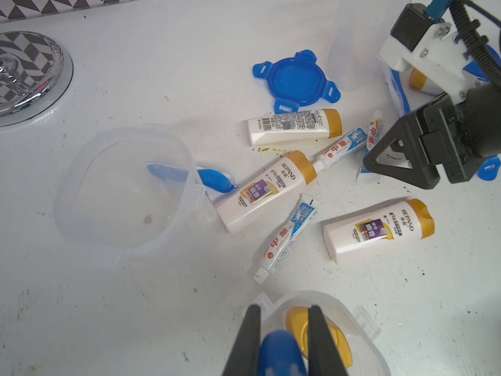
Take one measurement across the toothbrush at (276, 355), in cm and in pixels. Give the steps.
Actual size ~ 1.2 cm
Opposite edges: (259, 355), (302, 355)
Size in the image = 302 - 259 = 43 px
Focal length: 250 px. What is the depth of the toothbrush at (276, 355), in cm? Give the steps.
Distance from the camera = focal length * actual size / size in the image = 250 * 1.2 / 43 = 7.0 cm
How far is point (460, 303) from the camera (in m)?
0.262
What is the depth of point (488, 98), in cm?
19.0
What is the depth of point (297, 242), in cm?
28.2
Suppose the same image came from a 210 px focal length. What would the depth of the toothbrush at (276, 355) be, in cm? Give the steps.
Distance from the camera = focal length * actual size / size in the image = 210 * 1.2 / 43 = 5.9 cm
